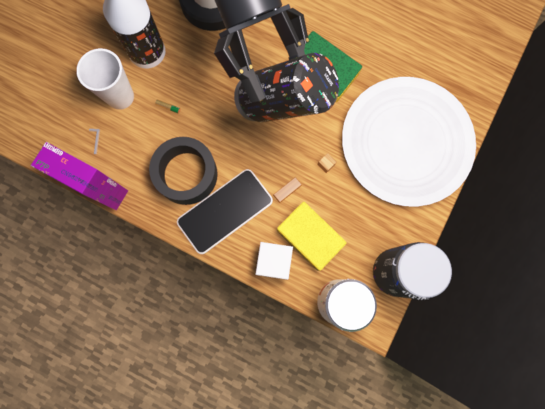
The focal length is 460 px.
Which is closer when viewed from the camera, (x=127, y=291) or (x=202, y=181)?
(x=202, y=181)

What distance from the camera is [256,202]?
0.785 m

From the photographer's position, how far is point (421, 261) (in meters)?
0.639

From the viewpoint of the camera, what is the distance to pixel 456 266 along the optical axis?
1142mm

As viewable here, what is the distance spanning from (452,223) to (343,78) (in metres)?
0.716

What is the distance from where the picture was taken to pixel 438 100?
2.679ft

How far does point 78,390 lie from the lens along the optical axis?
1385mm

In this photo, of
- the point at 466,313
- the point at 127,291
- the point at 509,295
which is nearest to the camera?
the point at 509,295

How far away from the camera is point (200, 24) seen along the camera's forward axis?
82.4cm

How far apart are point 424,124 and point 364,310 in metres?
0.360

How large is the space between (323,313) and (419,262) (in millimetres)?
171

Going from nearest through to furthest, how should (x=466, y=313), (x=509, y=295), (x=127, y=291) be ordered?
1. (x=509, y=295)
2. (x=466, y=313)
3. (x=127, y=291)

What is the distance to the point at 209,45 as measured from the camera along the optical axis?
0.840 m

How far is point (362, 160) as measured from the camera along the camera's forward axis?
0.798 metres

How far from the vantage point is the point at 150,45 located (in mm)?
768

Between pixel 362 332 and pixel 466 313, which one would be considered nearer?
pixel 362 332

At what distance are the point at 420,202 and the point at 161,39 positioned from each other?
20.85 inches

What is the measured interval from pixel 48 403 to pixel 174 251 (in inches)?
22.68

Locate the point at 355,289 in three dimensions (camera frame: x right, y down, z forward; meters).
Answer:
(0.119, 0.122, 0.664)

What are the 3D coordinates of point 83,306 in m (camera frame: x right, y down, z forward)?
(-0.582, 0.314, 1.426)

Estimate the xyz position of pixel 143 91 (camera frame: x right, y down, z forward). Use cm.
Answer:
(-23.0, -20.2, 82.3)

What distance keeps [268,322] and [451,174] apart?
2.699ft
